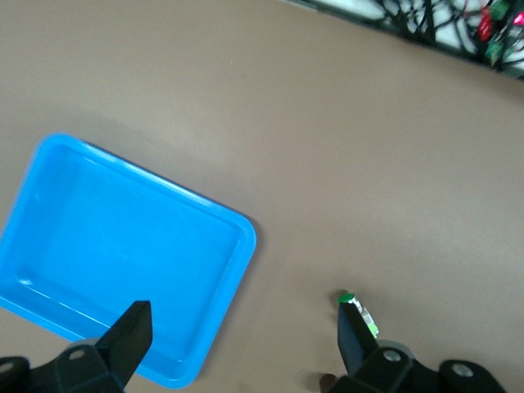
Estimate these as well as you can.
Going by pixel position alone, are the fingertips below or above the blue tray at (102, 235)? Below.
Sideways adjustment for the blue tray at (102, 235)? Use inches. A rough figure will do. Left 9 in.
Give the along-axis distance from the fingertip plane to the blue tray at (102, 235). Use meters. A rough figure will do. ~0.30 m.
